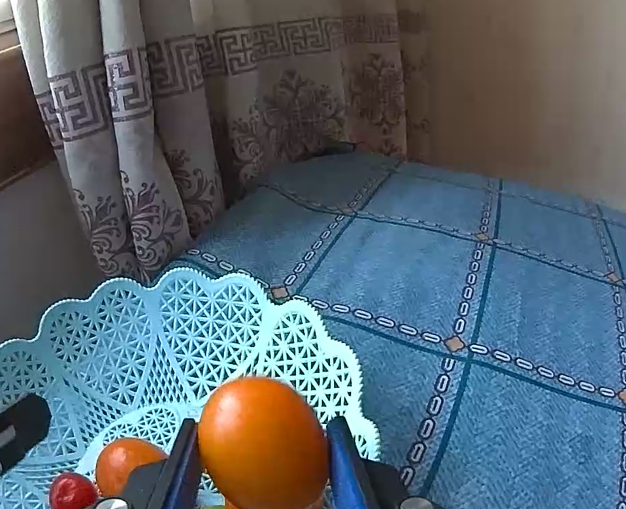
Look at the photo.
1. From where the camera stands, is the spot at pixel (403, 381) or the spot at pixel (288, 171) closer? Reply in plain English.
The spot at pixel (403, 381) is nearer the lens.
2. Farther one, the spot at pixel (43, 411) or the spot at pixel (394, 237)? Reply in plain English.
the spot at pixel (394, 237)
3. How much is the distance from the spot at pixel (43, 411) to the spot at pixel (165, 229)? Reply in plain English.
It comes to 8.2 inches.
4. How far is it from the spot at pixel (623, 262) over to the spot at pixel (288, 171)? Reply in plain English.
Just about 14.2 inches.
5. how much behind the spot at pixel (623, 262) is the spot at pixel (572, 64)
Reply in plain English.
19.0 inches farther.
